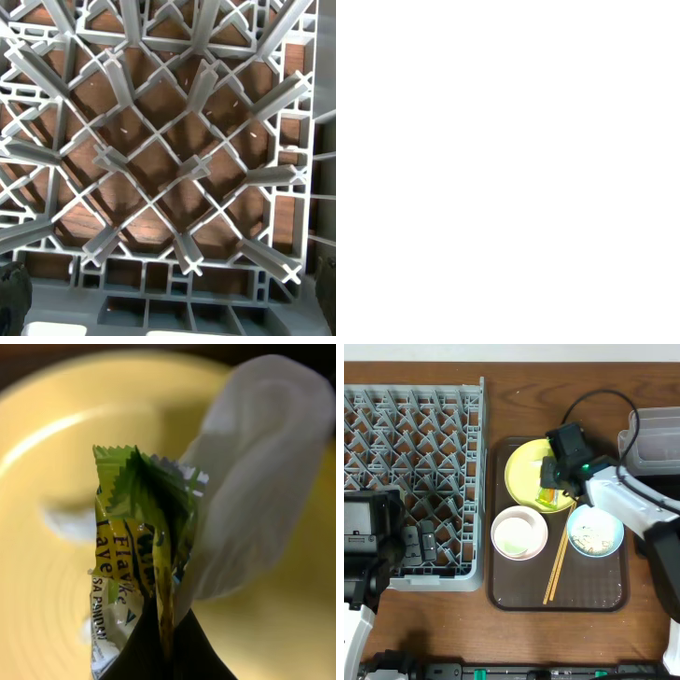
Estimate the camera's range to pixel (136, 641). 0.066 m
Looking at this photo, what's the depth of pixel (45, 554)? 0.137 m
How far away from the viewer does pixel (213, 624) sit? 0.122 m
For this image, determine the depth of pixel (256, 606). 0.118 m
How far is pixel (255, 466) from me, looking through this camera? 0.112 m
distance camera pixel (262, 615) 0.118 m
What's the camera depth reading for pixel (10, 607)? 0.139 m
